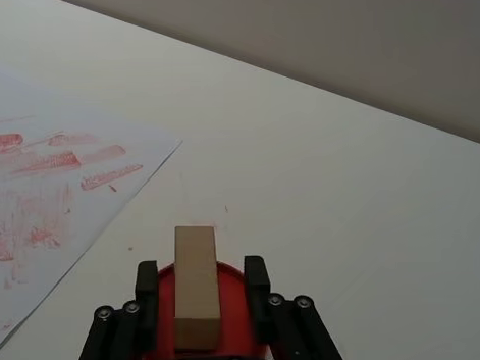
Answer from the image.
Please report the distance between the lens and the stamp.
Around 0.155m.
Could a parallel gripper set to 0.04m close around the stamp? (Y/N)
Y.
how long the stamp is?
Around 0.050m.
